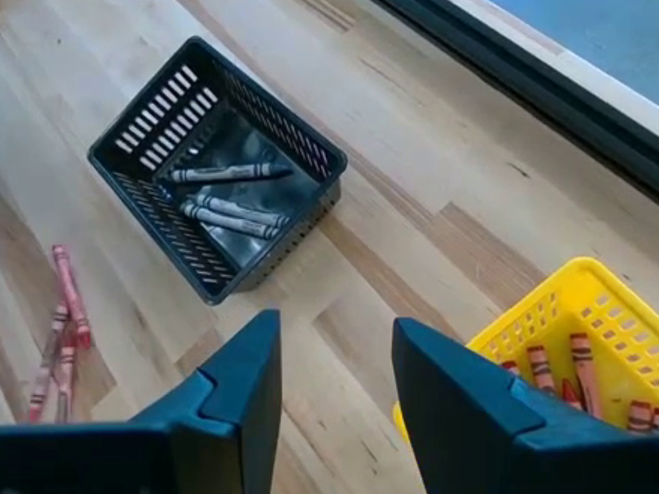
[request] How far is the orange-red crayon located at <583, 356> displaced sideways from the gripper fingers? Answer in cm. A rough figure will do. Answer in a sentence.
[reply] Lining my fingers up with the orange-red crayon located at <583, 356> takes a sideways move of 13 cm to the right.
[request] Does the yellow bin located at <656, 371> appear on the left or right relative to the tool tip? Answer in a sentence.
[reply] The yellow bin located at <656, 371> is positioned to the gripper's right.
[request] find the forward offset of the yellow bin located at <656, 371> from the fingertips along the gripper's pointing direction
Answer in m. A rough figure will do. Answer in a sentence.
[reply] In the pointing direction, the distance still to close between the jaws and the yellow bin located at <656, 371> is 0.09 m.
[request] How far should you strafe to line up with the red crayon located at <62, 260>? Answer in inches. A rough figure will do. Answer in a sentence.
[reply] Measured left/right from the fingertips, the red crayon located at <62, 260> sits 8 in to the left.
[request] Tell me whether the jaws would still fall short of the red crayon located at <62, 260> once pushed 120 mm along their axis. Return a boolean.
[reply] True
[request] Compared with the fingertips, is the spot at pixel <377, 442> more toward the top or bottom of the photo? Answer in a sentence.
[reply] The spot at pixel <377, 442> is nearer the bottom of the photo than the fingertips.
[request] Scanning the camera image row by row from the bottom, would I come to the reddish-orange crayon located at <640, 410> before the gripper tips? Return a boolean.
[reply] True.
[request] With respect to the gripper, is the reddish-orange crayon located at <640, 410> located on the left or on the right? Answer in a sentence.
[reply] Relative to my fingers, the reddish-orange crayon located at <640, 410> is on my right.
